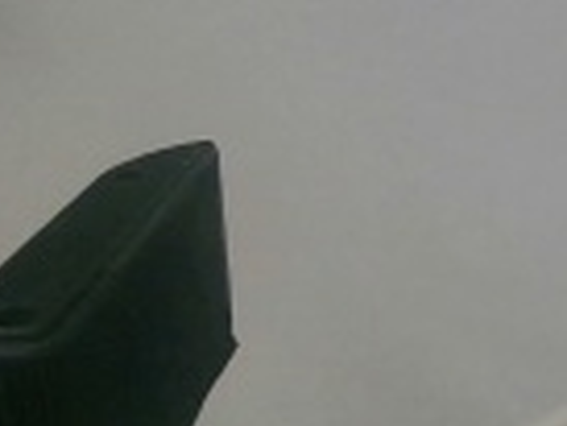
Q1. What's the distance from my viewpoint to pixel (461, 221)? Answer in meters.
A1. 0.208 m

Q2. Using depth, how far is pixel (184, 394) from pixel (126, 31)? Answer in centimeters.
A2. 22.9 cm

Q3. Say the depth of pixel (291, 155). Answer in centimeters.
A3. 23.9 cm

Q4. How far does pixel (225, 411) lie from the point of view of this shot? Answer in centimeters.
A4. 19.0 cm

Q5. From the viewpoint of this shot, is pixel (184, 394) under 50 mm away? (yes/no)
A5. no

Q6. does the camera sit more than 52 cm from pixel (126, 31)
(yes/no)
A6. no

